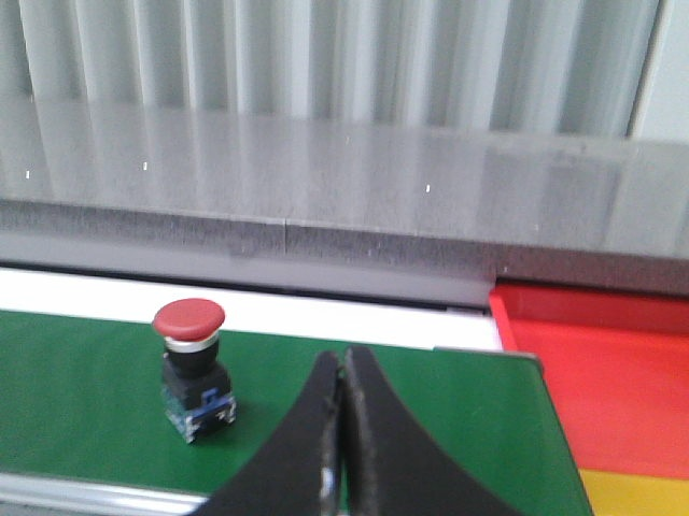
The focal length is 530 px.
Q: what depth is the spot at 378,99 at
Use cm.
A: 100.1 centimetres
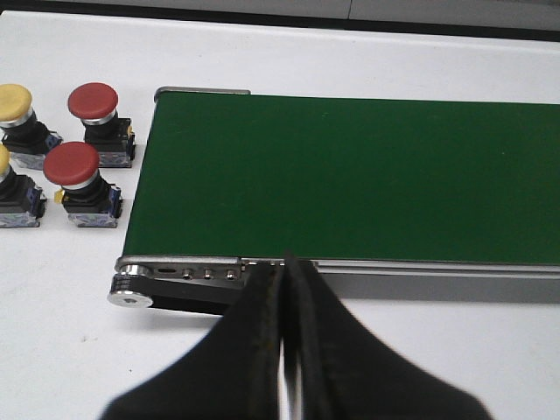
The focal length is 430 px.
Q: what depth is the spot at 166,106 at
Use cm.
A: 35.1 centimetres
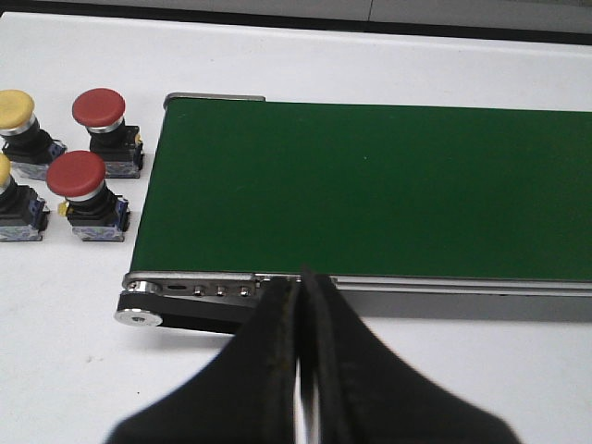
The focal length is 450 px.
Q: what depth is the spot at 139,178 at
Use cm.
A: 40.0 centimetres
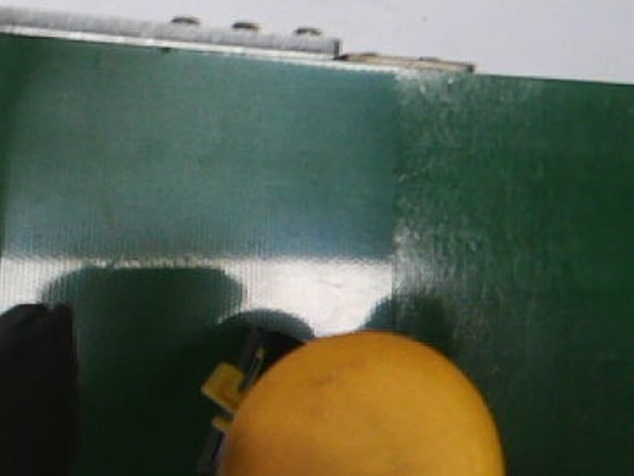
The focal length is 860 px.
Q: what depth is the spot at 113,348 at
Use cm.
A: 18.3 centimetres
